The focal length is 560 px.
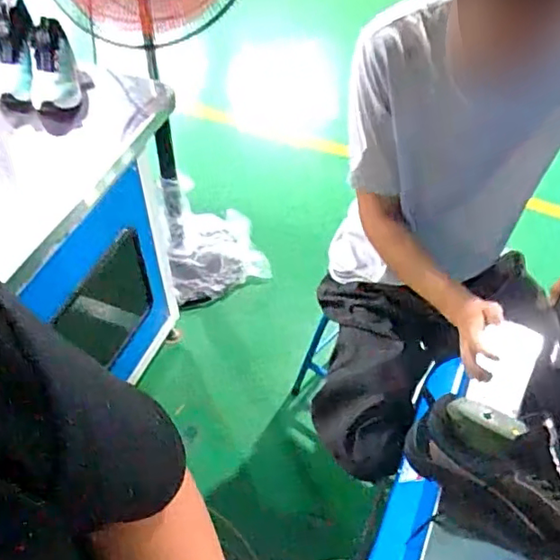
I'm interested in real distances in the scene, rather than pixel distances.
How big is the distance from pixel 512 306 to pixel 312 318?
2.672ft

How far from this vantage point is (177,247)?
1.998m

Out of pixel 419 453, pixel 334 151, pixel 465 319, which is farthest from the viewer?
pixel 334 151

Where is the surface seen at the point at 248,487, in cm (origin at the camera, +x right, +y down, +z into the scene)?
(-10.0, 63.7, 164.5)

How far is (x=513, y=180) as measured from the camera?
109.5 centimetres

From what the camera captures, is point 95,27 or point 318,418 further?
point 95,27

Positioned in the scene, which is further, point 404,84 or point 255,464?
point 255,464

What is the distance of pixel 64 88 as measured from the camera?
1.350 m

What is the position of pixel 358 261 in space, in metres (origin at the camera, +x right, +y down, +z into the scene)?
(0.164, -0.031, 1.212)

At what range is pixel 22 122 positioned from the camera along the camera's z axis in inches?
54.18

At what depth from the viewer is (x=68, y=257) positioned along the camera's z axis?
4.750 feet

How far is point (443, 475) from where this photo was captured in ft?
2.557

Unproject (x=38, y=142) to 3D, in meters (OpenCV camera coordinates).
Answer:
(-0.559, -0.301, 1.417)

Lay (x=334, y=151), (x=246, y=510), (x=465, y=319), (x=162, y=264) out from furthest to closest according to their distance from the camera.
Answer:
(x=334, y=151) → (x=162, y=264) → (x=246, y=510) → (x=465, y=319)

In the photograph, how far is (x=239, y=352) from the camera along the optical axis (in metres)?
1.904

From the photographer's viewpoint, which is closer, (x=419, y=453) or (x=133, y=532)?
(x=133, y=532)

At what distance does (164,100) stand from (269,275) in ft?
2.583

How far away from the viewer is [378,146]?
104.7 centimetres

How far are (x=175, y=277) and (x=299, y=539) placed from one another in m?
0.974

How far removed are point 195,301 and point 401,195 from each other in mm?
1043

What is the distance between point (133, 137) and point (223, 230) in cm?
73.5

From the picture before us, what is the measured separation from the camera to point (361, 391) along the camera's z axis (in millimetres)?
1132

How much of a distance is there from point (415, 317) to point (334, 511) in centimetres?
71.8
